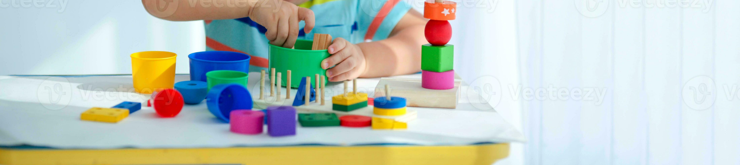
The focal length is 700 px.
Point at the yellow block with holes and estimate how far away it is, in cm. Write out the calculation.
Location: (104, 115)
Edges: (80, 115), (128, 114)
Apparent size = √((128 − 80)² + (115 − 114)²) = 48 px
True size ≈ 4.8 cm
Depth = focal length × true size ÷ apparent size = 700 × 4.8 ÷ 48 = 70.0 cm
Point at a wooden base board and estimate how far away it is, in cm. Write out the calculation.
Location: (328, 109)
Edges: (252, 101), (415, 117)
Apparent size = √((415 − 252)² + (117 − 101)²) = 164 px
True size ≈ 17.4 cm
Depth = focal length × true size ÷ apparent size = 700 × 17.4 ÷ 164 = 74.3 cm
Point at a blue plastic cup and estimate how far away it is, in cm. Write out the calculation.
Location: (217, 63)
Edges: (190, 66), (251, 58)
Apparent size = √((251 − 190)² + (66 − 58)²) = 62 px
True size ≈ 7.3 cm
Depth = focal length × true size ÷ apparent size = 700 × 7.3 ÷ 62 = 82.4 cm
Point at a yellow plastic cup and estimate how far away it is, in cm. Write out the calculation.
Location: (153, 70)
Edges: (133, 77), (175, 62)
Apparent size = √((175 − 133)² + (77 − 62)²) = 45 px
True size ≈ 5.2 cm
Depth = focal length × true size ÷ apparent size = 700 × 5.2 ÷ 45 = 80.9 cm
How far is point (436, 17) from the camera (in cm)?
81.8
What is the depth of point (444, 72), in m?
0.817
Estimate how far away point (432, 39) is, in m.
0.826
